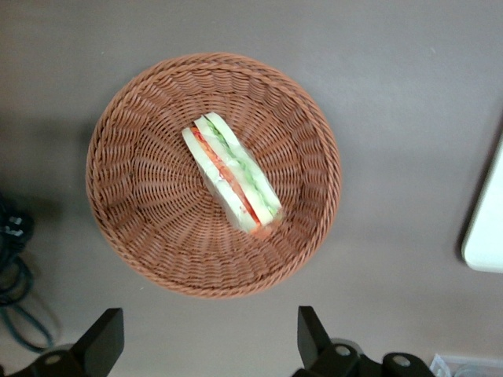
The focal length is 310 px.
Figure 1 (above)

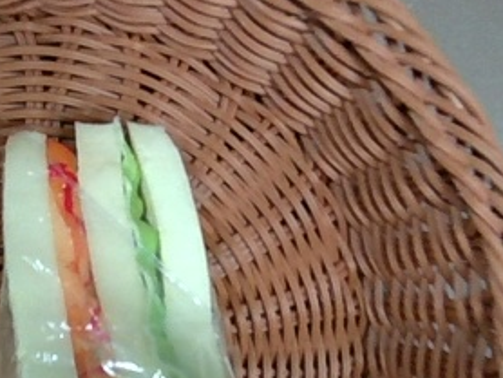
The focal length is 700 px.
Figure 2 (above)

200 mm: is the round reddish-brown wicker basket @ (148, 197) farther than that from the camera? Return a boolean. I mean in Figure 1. true
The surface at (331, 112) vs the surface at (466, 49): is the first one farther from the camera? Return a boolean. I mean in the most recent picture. false
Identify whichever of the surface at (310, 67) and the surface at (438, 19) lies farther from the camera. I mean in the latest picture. the surface at (438, 19)
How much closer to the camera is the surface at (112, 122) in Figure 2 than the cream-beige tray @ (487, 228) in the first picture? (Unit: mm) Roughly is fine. 239 mm
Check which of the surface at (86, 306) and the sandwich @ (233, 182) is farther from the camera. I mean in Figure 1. the surface at (86, 306)
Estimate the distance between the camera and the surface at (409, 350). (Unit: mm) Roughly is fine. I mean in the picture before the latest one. approximately 512 mm
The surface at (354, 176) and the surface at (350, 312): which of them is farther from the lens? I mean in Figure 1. the surface at (350, 312)
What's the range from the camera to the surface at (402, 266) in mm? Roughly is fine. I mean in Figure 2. approximately 219 mm
